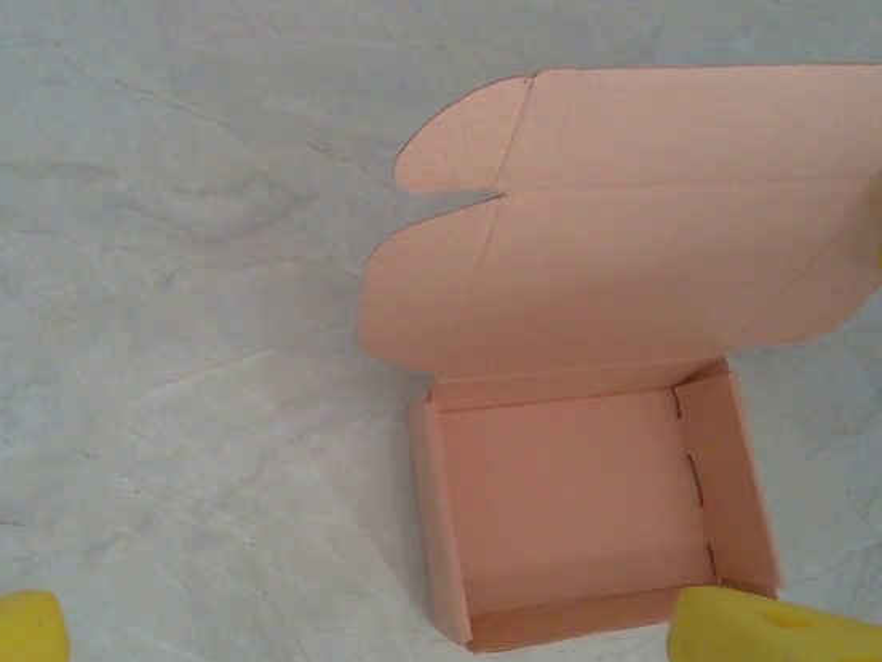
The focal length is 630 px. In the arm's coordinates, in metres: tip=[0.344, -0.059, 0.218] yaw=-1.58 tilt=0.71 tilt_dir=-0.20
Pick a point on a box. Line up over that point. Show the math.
Box: at (579, 496)
Where the gripper would land: (291, 567)
Offset right in the picture ≈ 0.141 m
Offset up in the picture ≈ 0.032 m
Picture right, in the arm's axes = (cos(yaw), sin(yaw)) = (cos(-1.58), sin(-1.58)) = (-0.009, -1.000)
Picture up, in the arm's axes = (-sin(yaw), cos(yaw)) = (1.000, -0.009)
Move = offset right * picture right + offset up * picture up = 0.141 * (-0.009, -1.000) + 0.032 * (1.000, -0.009) = (0.031, -0.141) m
Target = tip + move = (0.344, -0.059) + (0.031, -0.141) = (0.375, -0.200) m
Length of the move = sqrt(0.031^2 + (-0.141)^2) = 0.144 m
Lined up to begin with (within 0.02 m)? 0.144 >= 0.02, so no
